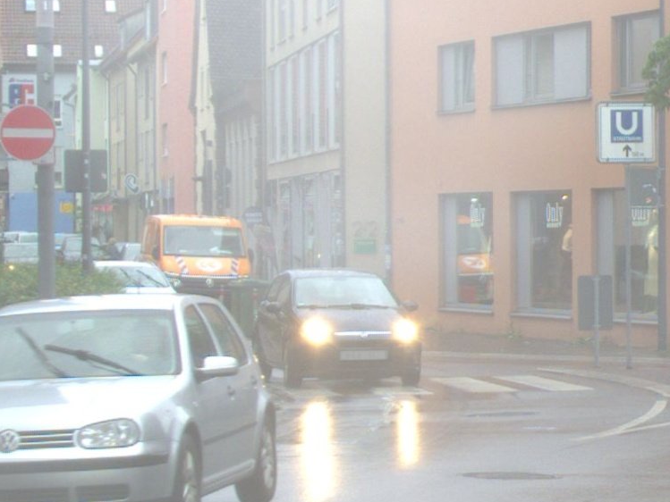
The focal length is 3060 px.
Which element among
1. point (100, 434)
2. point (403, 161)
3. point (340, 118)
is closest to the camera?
point (100, 434)

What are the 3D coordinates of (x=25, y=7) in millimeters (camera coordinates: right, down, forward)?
(-3489, -2733, 35020)

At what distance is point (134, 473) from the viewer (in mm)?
17351

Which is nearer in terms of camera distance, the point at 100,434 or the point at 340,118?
the point at 100,434

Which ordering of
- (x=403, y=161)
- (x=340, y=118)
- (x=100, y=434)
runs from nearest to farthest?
1. (x=100, y=434)
2. (x=403, y=161)
3. (x=340, y=118)

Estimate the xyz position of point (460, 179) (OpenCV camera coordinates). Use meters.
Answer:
(2.46, -1.39, 60.20)

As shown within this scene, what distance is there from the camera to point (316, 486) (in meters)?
21.8

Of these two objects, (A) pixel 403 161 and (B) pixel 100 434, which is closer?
(B) pixel 100 434

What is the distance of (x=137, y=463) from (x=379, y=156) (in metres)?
49.7

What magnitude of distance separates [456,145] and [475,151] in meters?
1.16

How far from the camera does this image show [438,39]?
6152cm

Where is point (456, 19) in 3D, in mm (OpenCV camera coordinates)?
(2395, -4541, 60457)

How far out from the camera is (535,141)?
56.2 metres

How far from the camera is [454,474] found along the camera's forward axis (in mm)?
22685

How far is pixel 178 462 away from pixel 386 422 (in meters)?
20.2

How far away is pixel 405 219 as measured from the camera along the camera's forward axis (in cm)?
6693

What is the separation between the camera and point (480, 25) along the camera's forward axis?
5903cm

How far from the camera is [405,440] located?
37670 millimetres

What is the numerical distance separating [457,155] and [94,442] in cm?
4323

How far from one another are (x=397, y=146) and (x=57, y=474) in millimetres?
49784

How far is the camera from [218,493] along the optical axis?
58.2 feet

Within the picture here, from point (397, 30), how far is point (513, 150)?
10.3 m
